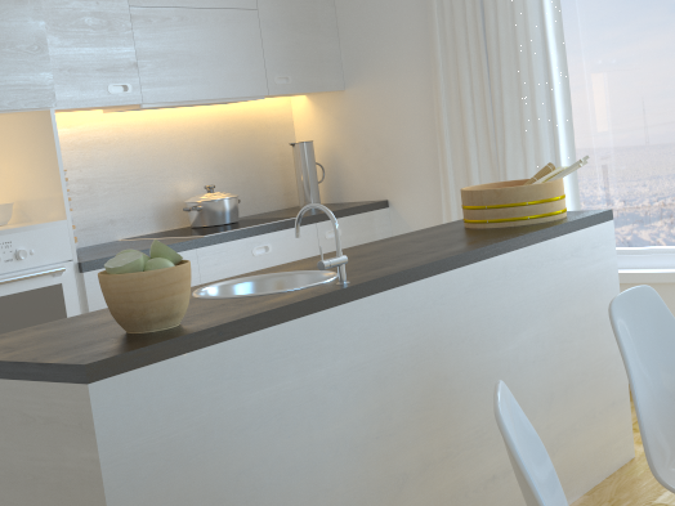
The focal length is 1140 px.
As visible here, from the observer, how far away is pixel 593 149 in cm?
536

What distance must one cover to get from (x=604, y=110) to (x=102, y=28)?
89.8 inches

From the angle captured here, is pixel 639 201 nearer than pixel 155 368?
No

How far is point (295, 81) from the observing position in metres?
5.82

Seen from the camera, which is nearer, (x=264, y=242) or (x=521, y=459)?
(x=521, y=459)

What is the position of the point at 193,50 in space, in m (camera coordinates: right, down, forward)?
(-0.65, -0.92, 5.29)

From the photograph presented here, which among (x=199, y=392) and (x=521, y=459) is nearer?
(x=521, y=459)

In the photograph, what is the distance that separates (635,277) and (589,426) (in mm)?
1412

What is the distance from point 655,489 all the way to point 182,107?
9.70 ft

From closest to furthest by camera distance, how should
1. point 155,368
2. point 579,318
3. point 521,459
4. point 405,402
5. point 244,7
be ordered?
point 521,459 → point 155,368 → point 405,402 → point 579,318 → point 244,7

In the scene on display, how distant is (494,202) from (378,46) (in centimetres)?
222

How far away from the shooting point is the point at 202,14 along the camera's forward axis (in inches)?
210

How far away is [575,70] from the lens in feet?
17.6

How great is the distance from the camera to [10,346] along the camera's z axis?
2.64m

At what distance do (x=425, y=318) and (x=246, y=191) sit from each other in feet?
9.94

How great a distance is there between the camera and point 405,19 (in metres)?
5.81

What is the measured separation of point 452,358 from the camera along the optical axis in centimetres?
329

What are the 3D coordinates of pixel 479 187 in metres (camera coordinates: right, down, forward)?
(0.53, -0.25, 4.24)

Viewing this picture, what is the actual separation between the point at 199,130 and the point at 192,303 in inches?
117

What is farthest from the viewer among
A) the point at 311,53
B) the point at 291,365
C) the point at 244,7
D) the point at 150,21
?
the point at 311,53

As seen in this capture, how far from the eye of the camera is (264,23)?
5.66 metres

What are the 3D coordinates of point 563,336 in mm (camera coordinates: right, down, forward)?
(767, 284, 3813)

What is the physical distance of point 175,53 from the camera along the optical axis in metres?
5.21
